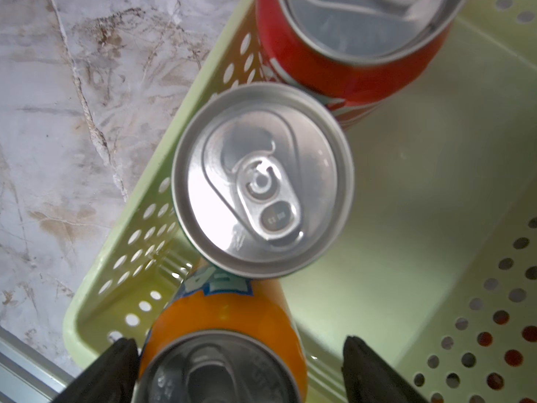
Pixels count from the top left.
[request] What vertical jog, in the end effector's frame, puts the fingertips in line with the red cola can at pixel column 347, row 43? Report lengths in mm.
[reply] The up/down move of the end effector in its own frame that lines it up with the red cola can at pixel column 347, row 43 is 96 millimeters up.
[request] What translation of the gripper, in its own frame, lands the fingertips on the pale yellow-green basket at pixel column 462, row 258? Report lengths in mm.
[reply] Go 159 millimeters to the right, 21 millimeters down and 83 millimeters forward.
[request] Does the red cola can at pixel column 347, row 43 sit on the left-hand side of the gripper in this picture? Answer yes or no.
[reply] no
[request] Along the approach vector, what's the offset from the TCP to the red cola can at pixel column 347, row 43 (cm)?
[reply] Roughly 2.2 centimeters.
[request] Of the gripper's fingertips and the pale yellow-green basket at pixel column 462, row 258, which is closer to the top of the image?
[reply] The pale yellow-green basket at pixel column 462, row 258 is closer to the top edge than the gripper's fingertips.
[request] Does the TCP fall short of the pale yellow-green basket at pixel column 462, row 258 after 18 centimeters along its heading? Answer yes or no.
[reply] no
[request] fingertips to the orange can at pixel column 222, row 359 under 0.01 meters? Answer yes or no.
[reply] no
